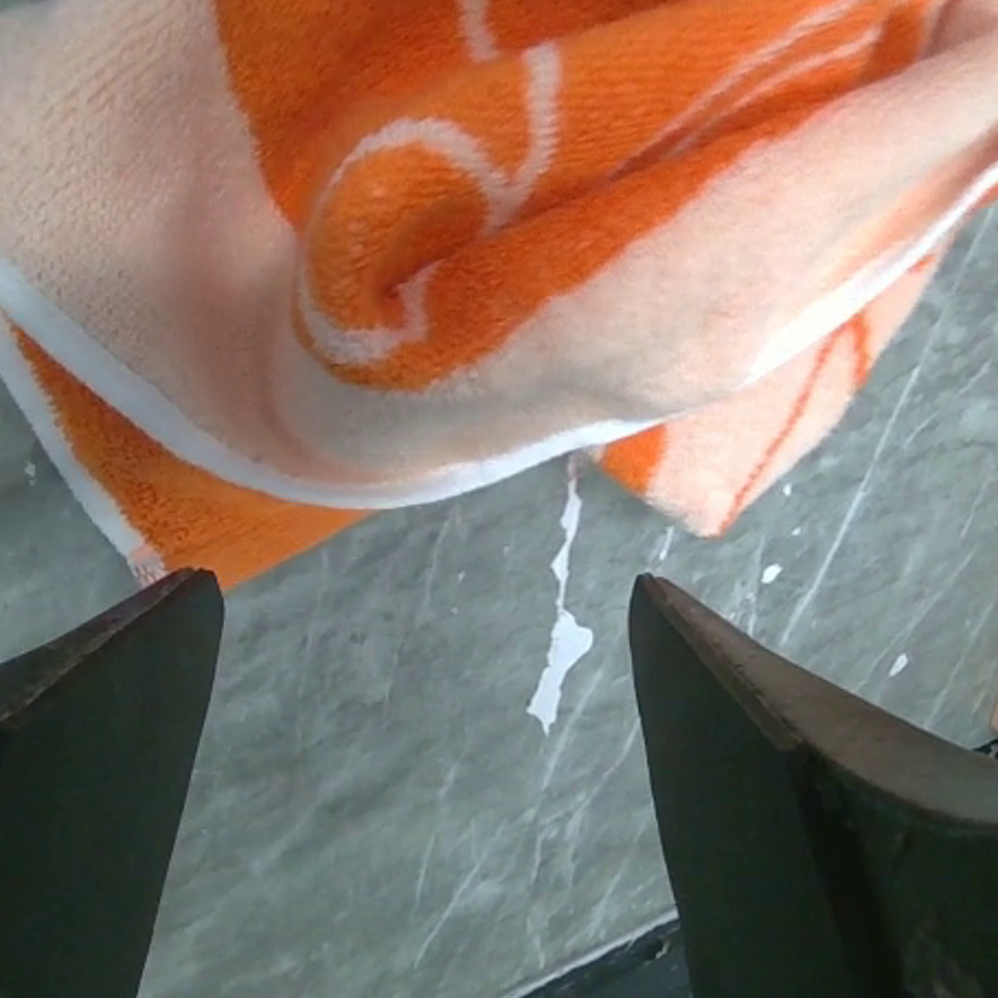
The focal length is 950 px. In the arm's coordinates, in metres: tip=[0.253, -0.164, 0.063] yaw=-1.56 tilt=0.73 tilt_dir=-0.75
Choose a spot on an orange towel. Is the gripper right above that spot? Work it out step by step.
Orange towel: at (402, 218)
Spot straight below the gripper: (323, 504)
Offset right in the image: about 0.004 m
Offset up in the image: about 0.055 m
Image right, in the arm's axes = (cos(yaw), sin(yaw)) = (cos(-1.56), sin(-1.56)) = (0.011, -1.000)
Image up, in the arm's axes = (-sin(yaw), cos(yaw)) = (1.000, 0.011)
Move = offset right * image right + offset up * image up = 0.004 * (0.011, -1.000) + 0.055 * (1.000, 0.011) = (0.055, -0.003) m
Goal = tip + move = (0.253, -0.164) + (0.055, -0.003) = (0.308, -0.167) m
Length of the move = sqrt(0.055^2 + (-0.003)^2) = 0.055 m
Lined up (within 0.02 m)? 0.055 >= 0.02, so no
